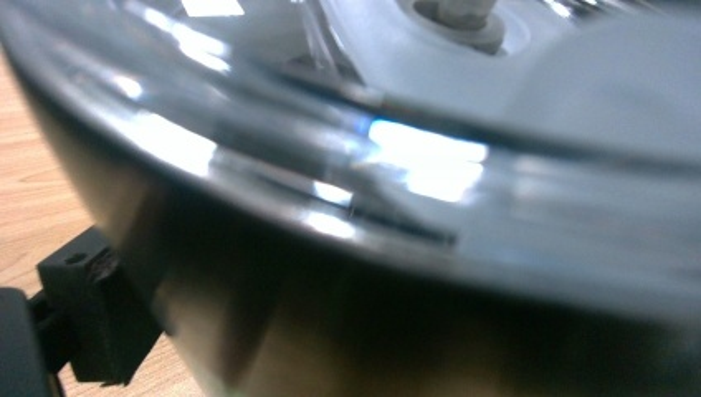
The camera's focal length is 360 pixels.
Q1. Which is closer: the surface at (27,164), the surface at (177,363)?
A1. the surface at (177,363)

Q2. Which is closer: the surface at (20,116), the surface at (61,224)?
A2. the surface at (61,224)

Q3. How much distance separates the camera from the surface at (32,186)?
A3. 217 mm

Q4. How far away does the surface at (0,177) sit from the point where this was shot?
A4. 219 mm

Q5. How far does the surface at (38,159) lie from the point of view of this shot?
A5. 233 mm

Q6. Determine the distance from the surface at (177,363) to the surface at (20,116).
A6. 235 mm

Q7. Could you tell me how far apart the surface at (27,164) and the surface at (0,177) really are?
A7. 15 mm

